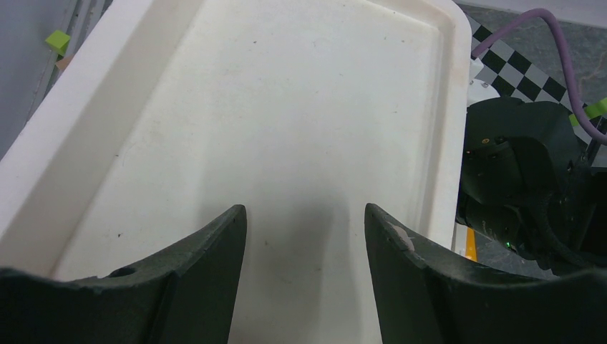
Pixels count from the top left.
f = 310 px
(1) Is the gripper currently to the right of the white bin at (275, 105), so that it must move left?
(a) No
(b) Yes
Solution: b
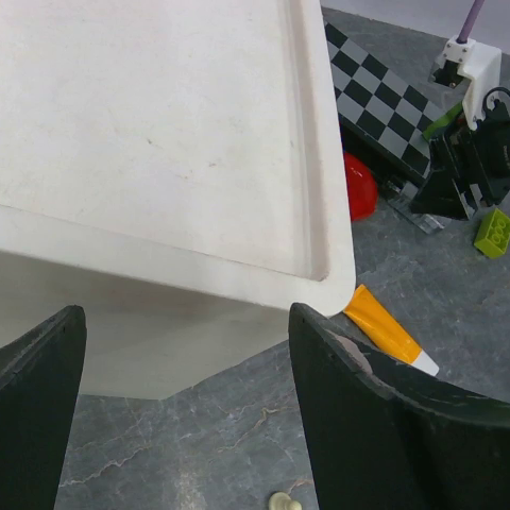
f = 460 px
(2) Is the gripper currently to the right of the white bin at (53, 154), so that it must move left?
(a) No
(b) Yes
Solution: b
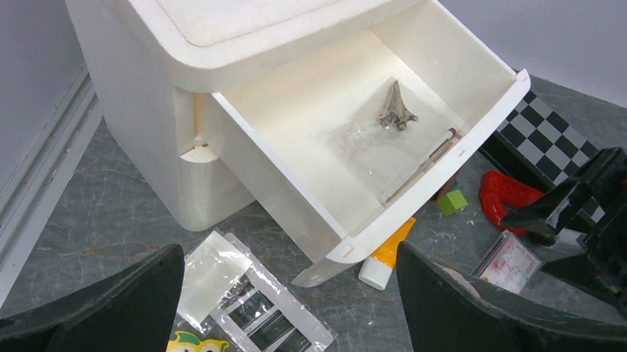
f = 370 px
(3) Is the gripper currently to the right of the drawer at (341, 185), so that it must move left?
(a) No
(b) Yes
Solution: a
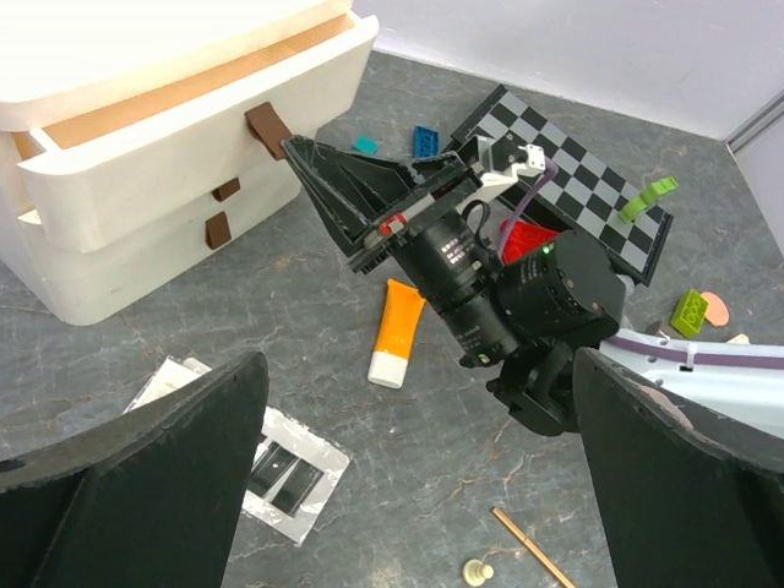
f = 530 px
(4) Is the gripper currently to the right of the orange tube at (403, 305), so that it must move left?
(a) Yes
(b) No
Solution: a
